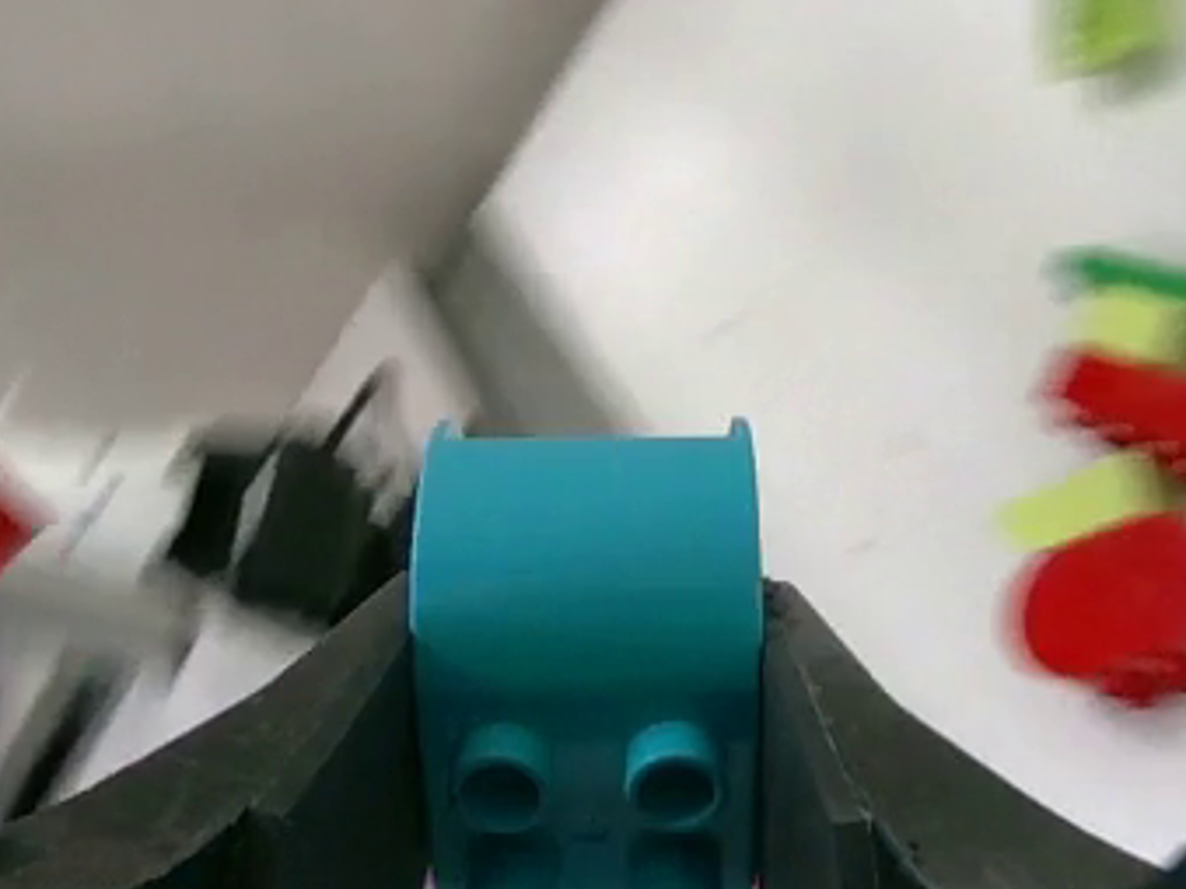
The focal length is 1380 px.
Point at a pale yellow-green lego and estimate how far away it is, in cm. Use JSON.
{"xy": [1121, 491], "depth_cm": 37.2}
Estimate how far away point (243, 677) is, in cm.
83.6
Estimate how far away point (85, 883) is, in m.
0.068
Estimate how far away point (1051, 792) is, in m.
0.393
